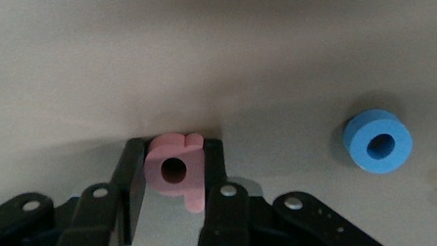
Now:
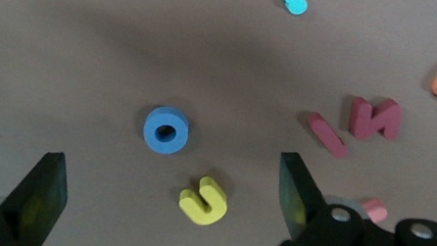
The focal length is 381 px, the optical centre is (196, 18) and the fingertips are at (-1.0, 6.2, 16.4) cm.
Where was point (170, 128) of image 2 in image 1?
[382, 137]
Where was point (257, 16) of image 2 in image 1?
out of view
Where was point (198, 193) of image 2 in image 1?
out of view
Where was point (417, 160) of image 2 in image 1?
out of view
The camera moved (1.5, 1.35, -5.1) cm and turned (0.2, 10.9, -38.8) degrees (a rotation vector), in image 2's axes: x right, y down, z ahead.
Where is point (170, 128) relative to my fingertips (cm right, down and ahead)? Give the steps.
Match in image 1: (382, 137)
Lens distortion: small
Corrected for the turn = (382, 137) rotated by (-0.2, -10.9, 38.8) degrees = (197, 196)
Shift in y = 196 - 128 = 68 px
Pixels from centre = 196 - 18 = 178 px
Depth = (focal length · move down - pixels from centre · move ahead) / shift = (381 · 1.35 - 178 · (-5.1)) / 68 = (514.35 - (-907.8)) / 68 = 1422.15 / 68 = 20.9 cm
Right of the camera = (x - centre x) · depth / focal length = (170 - 196) · 20.9 / 381 = -1.4 cm
Down from the camera = (y - centre y) · depth / focal length = (128 - 18) · 20.9 / 381 = 6.0 cm
From the fingertips = (right, down, depth) - fingertips = (-1.4, 6.0, 20.9) - (-1.0, 6.2, 16.4) = (-0.4, -0.2, 4.5) cm
Is that point where the fingertips would close? no
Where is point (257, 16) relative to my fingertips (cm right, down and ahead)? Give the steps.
Match in image 1: out of view, so can't triangulate
Estimated depth ≈ 19.8 cm
Right of the camera = (x - centre x) · depth / focal length = (257 - 196) · 19.8 / 381 = 3.2 cm
Down from the camera = (y - centre y) · depth / focal length = (16 - 18) · 19.8 / 381 = -0.1 cm
From the fingertips = (right, down, depth) - fingertips = (3.2, -0.1, 19.8) - (-1.0, 6.2, 16.4) = (4.2, -6.3, 3.4) cm
Is that point where the fingertips would close? no
